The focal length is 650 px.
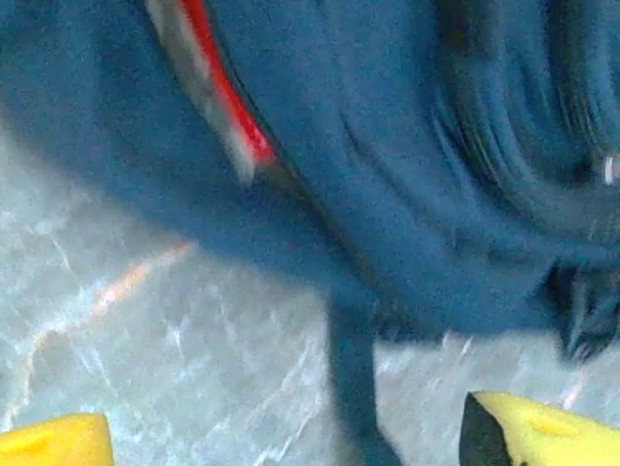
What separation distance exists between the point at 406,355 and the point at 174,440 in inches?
4.44

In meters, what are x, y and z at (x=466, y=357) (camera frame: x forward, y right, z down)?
(0.315, 0.073, 0.058)

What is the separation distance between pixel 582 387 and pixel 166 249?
257mm

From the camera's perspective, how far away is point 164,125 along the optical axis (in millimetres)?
200

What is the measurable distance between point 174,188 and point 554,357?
0.24 meters

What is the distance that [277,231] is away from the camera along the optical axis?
21.9cm

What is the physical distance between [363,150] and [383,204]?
0.059 feet

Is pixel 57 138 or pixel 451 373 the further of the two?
pixel 451 373

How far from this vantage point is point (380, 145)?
0.17 meters

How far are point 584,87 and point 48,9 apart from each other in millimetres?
148

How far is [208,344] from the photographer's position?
0.23 m

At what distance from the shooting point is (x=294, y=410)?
0.829 ft

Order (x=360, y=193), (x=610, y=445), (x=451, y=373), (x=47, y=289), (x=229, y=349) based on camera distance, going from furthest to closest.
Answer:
(x=451, y=373) → (x=229, y=349) → (x=47, y=289) → (x=360, y=193) → (x=610, y=445)

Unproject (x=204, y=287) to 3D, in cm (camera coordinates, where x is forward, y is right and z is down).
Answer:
(23.4, -3.8, 1.9)

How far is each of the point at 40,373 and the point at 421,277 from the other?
0.393 feet

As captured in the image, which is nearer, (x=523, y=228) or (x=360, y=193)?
(x=360, y=193)

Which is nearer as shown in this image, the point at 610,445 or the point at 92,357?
the point at 610,445

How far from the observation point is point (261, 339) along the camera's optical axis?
0.25 metres

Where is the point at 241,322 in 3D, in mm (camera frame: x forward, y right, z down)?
(242, -26, 33)

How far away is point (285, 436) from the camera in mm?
250

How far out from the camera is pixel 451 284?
207mm

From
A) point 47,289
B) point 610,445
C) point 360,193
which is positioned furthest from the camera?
point 47,289

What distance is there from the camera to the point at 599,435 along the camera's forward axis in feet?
0.26
